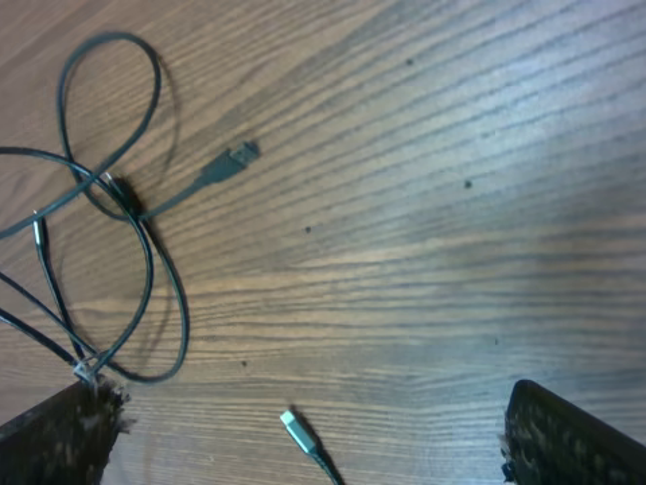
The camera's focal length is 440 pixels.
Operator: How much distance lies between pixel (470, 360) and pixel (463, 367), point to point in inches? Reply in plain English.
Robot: approx 0.2 in
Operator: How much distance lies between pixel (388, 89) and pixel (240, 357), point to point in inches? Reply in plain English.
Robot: approx 7.7 in
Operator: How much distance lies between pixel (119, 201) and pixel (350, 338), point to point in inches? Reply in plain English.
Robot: approx 7.6 in
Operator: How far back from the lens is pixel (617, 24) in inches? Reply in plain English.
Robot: Close to 7.0 in.
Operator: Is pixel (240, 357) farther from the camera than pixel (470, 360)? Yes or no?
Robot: Yes.
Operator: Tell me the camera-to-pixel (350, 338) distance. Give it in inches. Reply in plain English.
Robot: Depth: 10.1 in.
